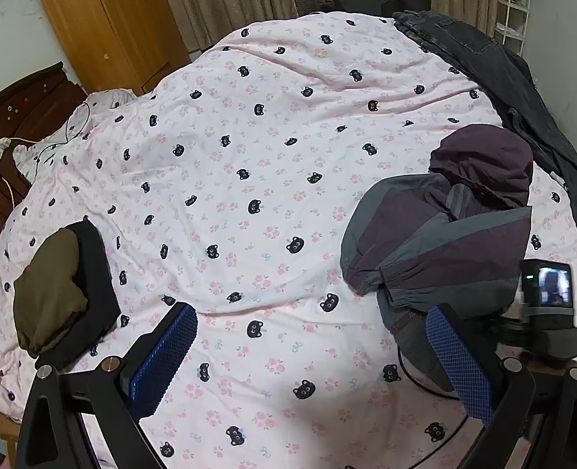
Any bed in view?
Yes
